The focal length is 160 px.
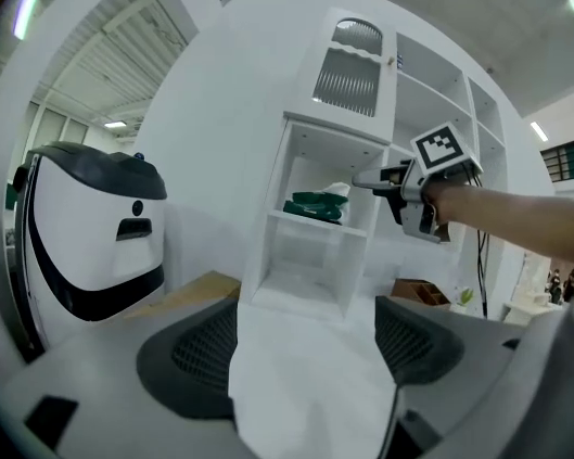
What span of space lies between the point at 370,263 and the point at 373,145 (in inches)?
18.71

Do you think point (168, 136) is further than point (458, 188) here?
Yes

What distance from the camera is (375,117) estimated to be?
0.343m

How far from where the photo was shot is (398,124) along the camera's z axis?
1.866ft

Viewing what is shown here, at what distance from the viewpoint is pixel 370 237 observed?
0.376 meters

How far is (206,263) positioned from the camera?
30.49 inches

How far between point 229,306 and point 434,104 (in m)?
0.843

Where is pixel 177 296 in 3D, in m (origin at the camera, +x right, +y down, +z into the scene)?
(-0.351, 0.214, 0.465)

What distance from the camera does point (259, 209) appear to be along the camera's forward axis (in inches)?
15.47

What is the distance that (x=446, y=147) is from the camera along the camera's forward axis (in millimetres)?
135

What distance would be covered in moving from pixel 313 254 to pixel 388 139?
51.8cm

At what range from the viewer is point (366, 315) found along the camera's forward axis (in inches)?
17.44

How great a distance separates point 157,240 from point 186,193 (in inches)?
11.11

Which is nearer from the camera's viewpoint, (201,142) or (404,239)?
(404,239)

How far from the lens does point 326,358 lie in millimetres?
260

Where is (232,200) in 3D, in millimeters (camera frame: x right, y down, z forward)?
(-252, -133, 741)

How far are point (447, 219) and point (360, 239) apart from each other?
25.9 centimetres

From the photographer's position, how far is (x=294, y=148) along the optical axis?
0.502 metres

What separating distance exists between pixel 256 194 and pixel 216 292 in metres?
0.433

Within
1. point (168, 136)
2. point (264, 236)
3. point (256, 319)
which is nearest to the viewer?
point (256, 319)

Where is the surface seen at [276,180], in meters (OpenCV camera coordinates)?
(-0.029, -0.123, 0.403)

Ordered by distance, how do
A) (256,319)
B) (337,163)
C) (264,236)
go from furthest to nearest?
(337,163) → (264,236) → (256,319)

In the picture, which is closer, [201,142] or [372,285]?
[372,285]
